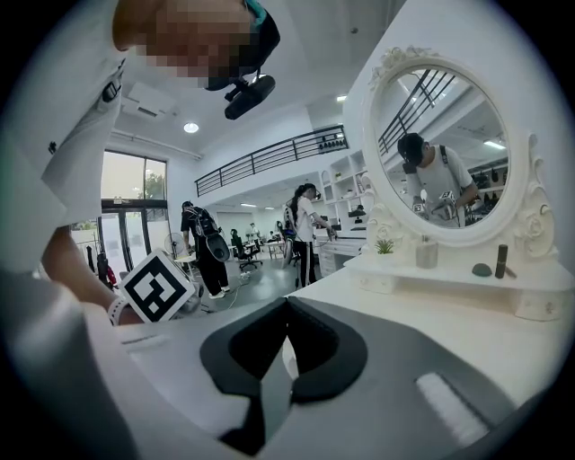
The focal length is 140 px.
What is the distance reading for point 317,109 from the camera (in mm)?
3673

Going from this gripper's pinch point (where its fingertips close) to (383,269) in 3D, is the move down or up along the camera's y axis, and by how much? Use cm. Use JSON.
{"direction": "down", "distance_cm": 6.9}

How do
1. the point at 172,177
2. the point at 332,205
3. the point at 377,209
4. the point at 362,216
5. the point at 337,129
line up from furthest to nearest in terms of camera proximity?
the point at 172,177 → the point at 337,129 → the point at 362,216 → the point at 332,205 → the point at 377,209

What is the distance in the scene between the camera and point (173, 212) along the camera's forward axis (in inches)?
166.51

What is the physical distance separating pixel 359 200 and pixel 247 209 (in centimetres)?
429.0

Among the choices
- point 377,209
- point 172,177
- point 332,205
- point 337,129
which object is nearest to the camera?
point 377,209

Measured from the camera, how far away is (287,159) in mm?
3946

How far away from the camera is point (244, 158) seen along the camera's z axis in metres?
4.360

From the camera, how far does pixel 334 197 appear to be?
2.173m

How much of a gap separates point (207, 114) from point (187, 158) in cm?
230.1

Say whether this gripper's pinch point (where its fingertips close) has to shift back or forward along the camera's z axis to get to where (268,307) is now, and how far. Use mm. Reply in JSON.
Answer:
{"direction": "back", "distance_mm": 21}

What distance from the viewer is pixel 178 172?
14.416ft

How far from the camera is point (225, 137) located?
177.32 inches

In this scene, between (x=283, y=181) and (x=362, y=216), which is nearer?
(x=362, y=216)

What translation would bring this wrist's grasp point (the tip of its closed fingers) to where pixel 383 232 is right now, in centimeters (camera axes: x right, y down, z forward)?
(35.3, -4.3, 32.6)

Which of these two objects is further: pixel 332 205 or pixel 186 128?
pixel 186 128

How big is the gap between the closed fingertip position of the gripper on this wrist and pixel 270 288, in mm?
2302

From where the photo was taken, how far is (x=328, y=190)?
7.558ft

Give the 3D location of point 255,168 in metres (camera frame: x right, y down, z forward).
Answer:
(-1.059, -2.042, 4.257)

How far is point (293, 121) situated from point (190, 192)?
484.1 centimetres

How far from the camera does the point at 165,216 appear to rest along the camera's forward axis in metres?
4.044

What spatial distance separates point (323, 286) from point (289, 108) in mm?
5419

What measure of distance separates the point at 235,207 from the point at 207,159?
2442 millimetres

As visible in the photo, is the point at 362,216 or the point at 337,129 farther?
the point at 337,129

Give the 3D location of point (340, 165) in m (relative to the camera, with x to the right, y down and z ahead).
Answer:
(0.861, -1.043, 2.022)

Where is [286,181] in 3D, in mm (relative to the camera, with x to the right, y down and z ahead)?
(-37, -1499, 4061)

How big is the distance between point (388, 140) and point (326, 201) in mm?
2031
